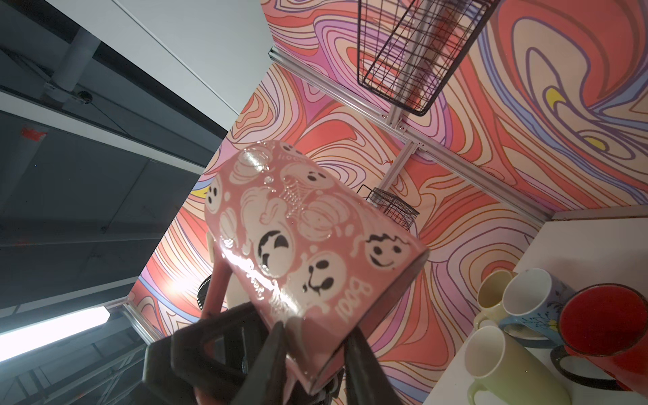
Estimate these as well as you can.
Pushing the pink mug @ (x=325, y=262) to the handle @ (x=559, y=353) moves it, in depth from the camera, farther
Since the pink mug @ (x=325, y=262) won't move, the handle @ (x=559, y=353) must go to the left in the image to meet it.
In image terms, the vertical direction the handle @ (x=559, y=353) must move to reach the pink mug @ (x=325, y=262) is up.
